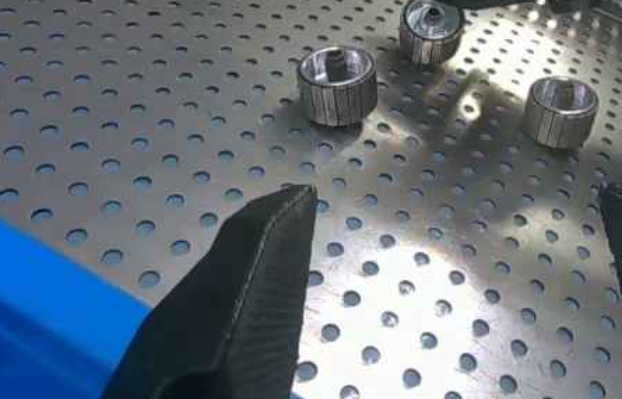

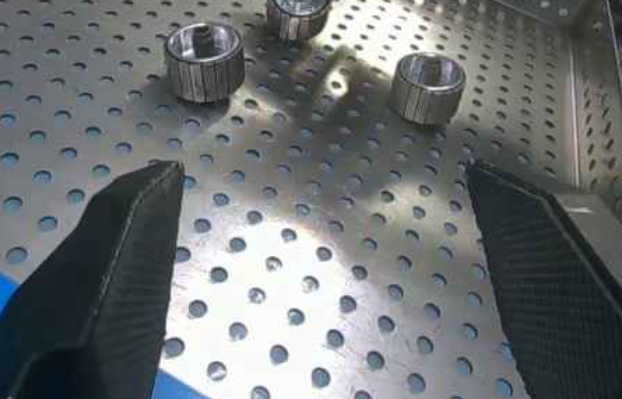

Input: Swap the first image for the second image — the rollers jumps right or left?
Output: Left
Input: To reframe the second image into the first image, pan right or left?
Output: Left
